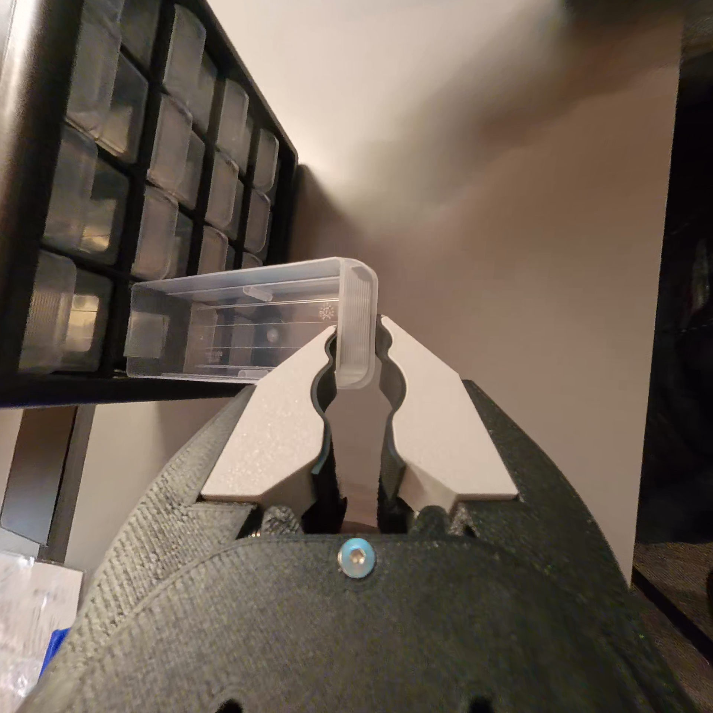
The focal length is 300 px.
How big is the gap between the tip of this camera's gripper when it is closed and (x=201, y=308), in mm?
110

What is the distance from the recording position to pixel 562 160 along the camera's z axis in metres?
0.26

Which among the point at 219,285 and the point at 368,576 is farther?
the point at 219,285

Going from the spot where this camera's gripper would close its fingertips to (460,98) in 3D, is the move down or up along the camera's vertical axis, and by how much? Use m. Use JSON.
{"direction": "up", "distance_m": 0.235}

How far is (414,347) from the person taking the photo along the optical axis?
0.11 m

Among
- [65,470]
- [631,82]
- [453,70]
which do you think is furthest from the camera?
[65,470]

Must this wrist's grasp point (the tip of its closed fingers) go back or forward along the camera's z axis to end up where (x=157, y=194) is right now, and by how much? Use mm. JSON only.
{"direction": "forward", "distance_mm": 34}

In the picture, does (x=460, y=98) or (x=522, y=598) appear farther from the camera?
(x=460, y=98)

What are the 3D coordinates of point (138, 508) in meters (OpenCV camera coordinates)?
(-0.045, 0.031, 0.062)

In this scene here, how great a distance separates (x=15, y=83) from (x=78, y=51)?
0.04 m

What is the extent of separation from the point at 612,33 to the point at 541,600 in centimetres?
43.1

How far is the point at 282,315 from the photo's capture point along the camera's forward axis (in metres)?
0.17

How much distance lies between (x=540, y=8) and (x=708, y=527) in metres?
0.56

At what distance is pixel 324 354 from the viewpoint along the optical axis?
109 millimetres

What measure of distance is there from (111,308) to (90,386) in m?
0.05

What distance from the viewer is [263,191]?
282mm

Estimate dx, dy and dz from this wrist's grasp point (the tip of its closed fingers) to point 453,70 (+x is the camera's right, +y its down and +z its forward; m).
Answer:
(0.096, -0.267, 0.144)

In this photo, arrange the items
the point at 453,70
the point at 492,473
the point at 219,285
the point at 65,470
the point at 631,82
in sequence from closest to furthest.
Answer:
the point at 492,473 < the point at 219,285 < the point at 631,82 < the point at 453,70 < the point at 65,470

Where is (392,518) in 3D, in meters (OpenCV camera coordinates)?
(0.032, 0.145, 0.268)

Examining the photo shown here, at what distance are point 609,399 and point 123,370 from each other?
34.5 centimetres

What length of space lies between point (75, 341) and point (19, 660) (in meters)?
0.51

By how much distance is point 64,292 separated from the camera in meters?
0.14

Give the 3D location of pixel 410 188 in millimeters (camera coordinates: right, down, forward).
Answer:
(54, -167, 297)

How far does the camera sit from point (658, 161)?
9.55 inches

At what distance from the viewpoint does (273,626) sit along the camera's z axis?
0.141 ft

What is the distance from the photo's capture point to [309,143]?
33.3cm
